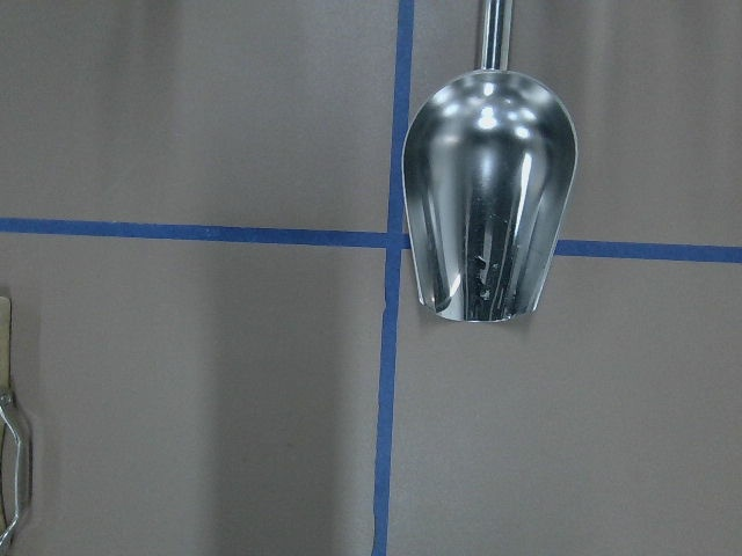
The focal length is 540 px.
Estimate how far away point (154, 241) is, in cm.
35.8
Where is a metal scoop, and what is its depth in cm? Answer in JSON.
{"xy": [490, 144], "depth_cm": 30.1}
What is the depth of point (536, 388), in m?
0.342
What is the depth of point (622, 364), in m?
0.337
